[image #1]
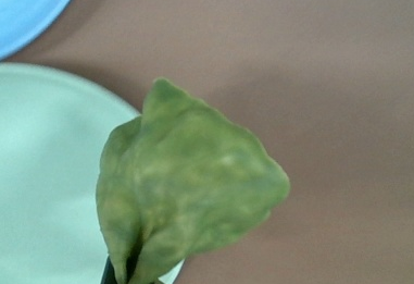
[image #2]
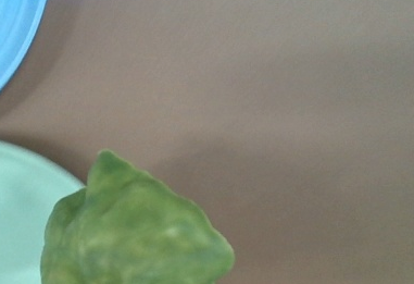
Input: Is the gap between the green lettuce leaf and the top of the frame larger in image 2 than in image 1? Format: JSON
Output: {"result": "yes"}
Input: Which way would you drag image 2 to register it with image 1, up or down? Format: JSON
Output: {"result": "up"}
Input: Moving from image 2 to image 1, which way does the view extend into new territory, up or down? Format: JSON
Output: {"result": "down"}
